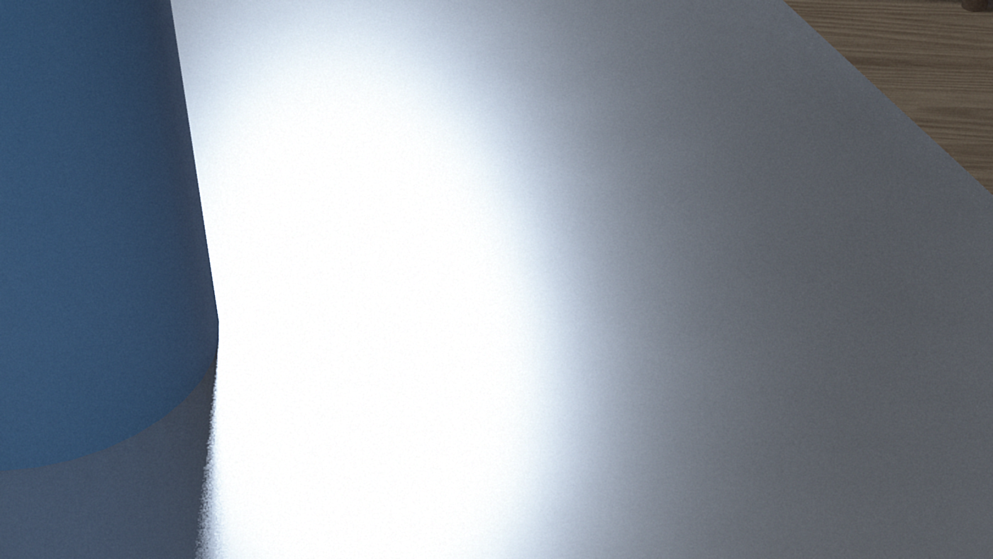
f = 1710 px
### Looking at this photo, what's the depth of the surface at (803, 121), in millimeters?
The camera is 415 mm from the surface at (803, 121).

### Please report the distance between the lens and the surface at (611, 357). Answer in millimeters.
344 mm from the camera.

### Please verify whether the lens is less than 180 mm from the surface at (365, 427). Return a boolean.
False

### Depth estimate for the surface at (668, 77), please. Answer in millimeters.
Close to 433 mm.

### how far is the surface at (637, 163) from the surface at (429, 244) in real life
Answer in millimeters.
~57 mm

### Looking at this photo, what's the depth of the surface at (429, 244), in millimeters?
It's about 377 mm away.

